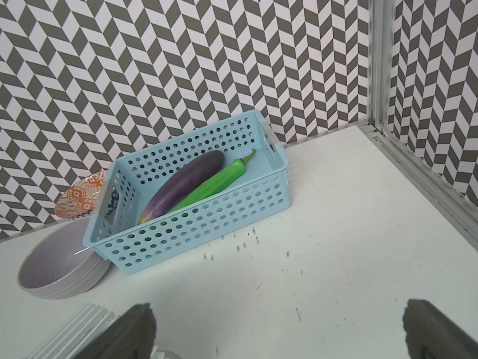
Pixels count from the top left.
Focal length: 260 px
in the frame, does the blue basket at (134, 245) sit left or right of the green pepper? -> left
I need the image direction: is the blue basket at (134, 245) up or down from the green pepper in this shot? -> down
